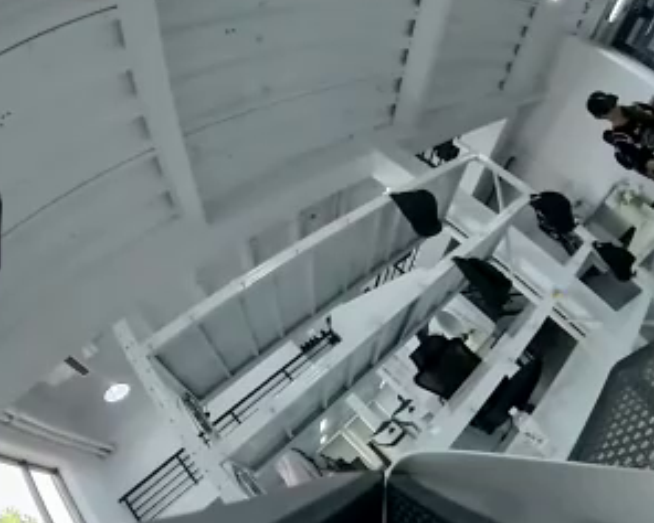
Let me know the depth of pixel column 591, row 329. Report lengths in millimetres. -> Its depth is about 1487 mm.
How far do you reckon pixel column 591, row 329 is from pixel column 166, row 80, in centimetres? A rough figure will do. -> Roughly 238 cm in a straight line.
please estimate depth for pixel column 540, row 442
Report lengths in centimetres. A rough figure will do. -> Pixel column 540, row 442 sits about 84 cm away.
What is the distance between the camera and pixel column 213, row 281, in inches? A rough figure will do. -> It's about 95 in away.
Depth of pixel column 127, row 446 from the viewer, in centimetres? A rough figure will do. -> That's 456 cm.
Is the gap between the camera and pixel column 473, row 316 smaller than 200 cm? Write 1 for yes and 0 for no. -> 0
